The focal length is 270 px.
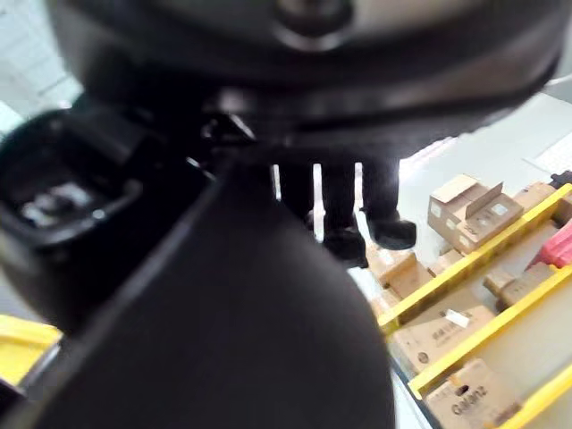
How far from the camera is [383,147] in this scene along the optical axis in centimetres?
6.7

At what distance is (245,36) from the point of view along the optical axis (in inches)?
1.71

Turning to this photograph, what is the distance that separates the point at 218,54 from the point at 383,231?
0.104m

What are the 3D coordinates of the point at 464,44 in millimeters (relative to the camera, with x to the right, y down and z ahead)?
(28, -28, 44)

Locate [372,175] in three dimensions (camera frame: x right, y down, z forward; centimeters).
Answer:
(3.3, -1.8, 11.3)

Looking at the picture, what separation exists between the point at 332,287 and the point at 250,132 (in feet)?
0.139

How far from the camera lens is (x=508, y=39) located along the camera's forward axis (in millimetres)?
44

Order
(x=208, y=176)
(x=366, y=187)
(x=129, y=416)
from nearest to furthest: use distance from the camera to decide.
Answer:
(x=129, y=416) < (x=208, y=176) < (x=366, y=187)

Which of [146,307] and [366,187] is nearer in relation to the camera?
[146,307]

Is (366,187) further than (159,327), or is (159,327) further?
(366,187)

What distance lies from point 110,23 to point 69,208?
3.1cm

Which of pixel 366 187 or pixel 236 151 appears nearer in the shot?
pixel 236 151

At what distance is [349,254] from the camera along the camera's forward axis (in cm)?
11.8

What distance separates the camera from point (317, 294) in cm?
6.4

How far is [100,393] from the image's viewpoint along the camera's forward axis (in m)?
0.037

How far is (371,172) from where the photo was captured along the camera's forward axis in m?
0.112

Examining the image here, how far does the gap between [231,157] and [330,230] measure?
6.7 cm

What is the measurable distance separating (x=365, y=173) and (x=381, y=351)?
7.0cm

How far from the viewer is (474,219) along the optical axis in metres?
1.162

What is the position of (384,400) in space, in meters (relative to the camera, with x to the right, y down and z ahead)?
(0.022, 0.043, 0.065)

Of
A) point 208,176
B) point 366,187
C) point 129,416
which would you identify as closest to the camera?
point 129,416

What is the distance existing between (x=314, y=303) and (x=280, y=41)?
52mm

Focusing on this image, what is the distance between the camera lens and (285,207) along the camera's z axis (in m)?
0.078
